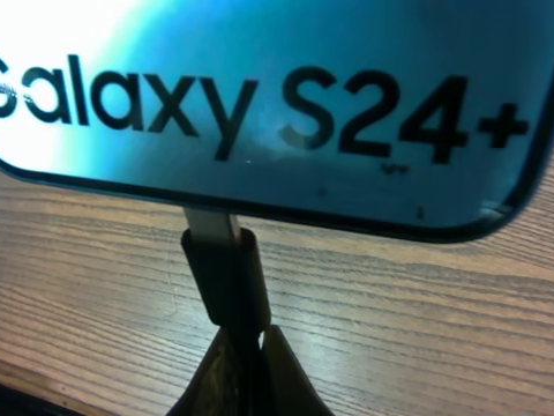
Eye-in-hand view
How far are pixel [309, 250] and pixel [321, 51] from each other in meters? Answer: Roughly 0.195 m
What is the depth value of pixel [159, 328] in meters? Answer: Roughly 0.255 m
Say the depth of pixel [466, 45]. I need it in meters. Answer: Roughly 0.040 m
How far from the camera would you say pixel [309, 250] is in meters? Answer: Roughly 0.232 m
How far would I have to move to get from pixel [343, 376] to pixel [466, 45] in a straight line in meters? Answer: Roughly 0.243 m
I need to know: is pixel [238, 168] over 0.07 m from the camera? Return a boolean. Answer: False
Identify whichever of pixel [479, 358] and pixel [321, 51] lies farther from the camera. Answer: Pixel [479, 358]
